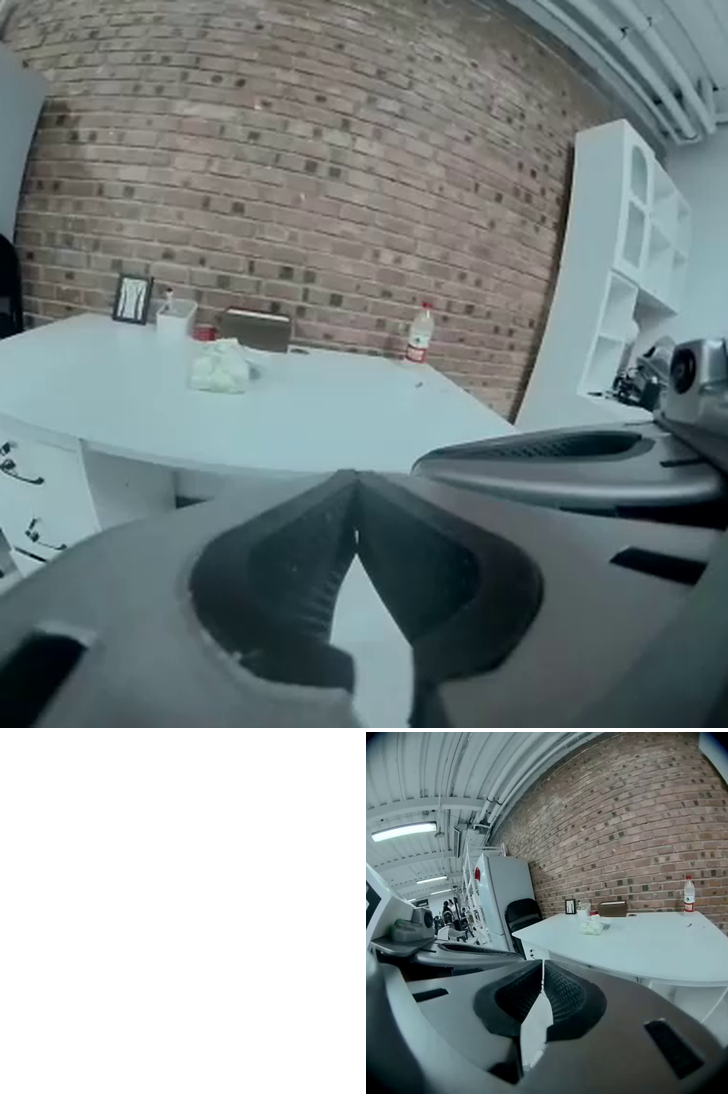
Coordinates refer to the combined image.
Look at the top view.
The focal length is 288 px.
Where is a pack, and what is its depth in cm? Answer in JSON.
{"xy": [215, 368], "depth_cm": 49.4}
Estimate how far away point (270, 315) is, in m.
0.873
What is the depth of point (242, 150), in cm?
78.3
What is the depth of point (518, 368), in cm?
124.6
